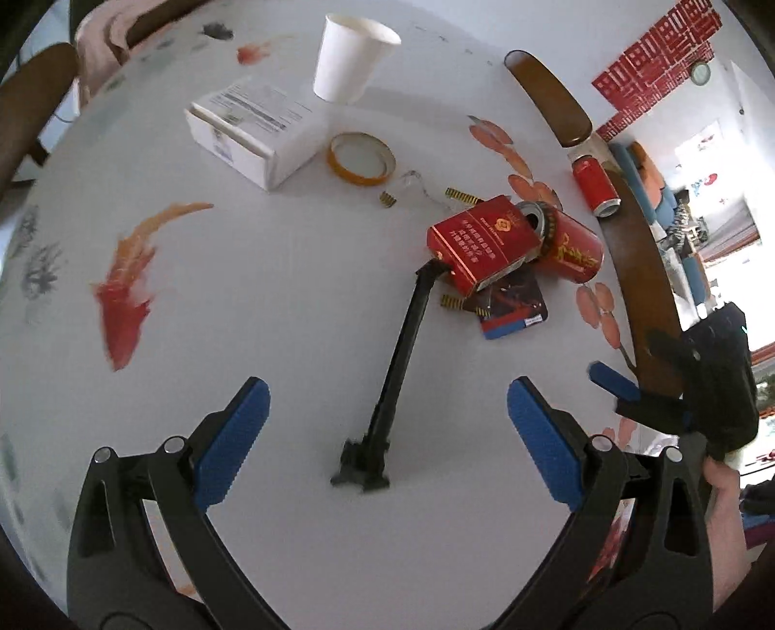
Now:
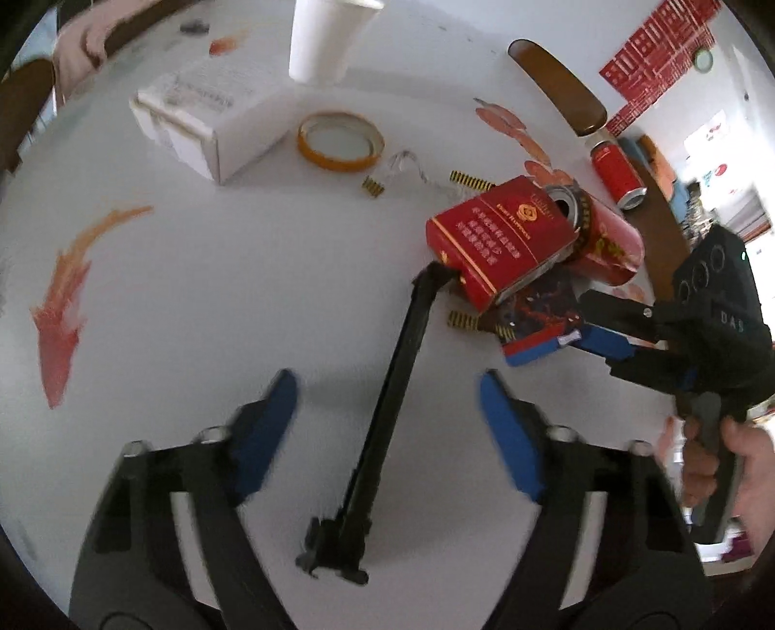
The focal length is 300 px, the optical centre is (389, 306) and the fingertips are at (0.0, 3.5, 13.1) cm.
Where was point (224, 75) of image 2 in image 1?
[273, 98]
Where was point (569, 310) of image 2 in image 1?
[534, 299]
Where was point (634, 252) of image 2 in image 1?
[594, 256]
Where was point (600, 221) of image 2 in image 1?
[563, 231]
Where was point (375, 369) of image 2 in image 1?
[389, 337]
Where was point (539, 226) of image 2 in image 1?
[511, 235]
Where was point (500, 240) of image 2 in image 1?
[481, 245]
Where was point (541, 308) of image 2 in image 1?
[512, 296]
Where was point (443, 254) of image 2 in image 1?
[439, 253]
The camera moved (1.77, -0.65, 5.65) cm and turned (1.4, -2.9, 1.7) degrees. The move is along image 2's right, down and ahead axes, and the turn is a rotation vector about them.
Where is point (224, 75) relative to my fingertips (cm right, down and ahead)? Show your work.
Same point in image 1: (273, 98)
Lens distortion: too large to triangulate
Depth by eye ≈ 11.6 cm
Right of the camera ≈ -9.7 cm
Down from the camera ≈ -13.6 cm
From the fingertips = (right, down, depth) - fingertips = (-9.7, -13.6, 11.6) - (0.0, 3.5, 13.1) = (-9.7, -17.1, -1.5) cm
Would closing now pinch that exact spot? no
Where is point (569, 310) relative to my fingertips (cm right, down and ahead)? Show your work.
Same point in image 1: (534, 299)
Lens distortion: too large to triangulate
Depth by eye ≈ 16.1 cm
Right of the camera ≈ 11.1 cm
Down from the camera ≈ 0.3 cm
From the fingertips = (right, down, depth) - fingertips = (11.1, 0.3, 16.1) - (0.0, 3.5, 13.1) = (11.1, -3.2, 3.0) cm
Would closing now pinch that exact spot? no
